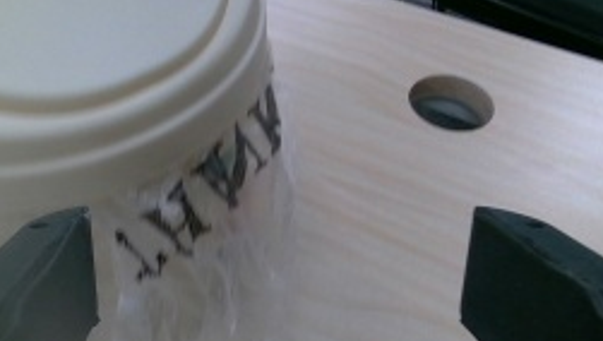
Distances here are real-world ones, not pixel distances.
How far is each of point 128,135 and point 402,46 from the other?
275mm

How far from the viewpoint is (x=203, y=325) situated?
222 mm

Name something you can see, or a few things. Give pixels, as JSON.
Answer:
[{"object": "round swing lid", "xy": [25, 97]}, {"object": "thin clear plastic bag", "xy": [207, 313]}]

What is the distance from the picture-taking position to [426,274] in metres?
0.251

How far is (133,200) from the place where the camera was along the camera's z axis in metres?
0.125

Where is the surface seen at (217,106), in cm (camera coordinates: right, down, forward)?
(-2.2, -1.6, 13.2)

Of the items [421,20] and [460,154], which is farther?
[421,20]

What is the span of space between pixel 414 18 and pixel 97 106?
0.308 m

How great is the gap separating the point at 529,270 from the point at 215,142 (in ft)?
0.273

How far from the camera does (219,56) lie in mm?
130

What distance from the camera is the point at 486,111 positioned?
335 millimetres

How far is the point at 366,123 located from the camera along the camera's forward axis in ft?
1.024

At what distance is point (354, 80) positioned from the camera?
13.25 inches

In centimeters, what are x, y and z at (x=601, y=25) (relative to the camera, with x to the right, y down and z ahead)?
(41.7, -20.2, 80.5)

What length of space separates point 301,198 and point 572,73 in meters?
0.200

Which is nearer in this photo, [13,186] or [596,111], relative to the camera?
[13,186]

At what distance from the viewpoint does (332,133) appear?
30.6 centimetres

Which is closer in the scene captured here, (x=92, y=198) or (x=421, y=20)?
(x=92, y=198)
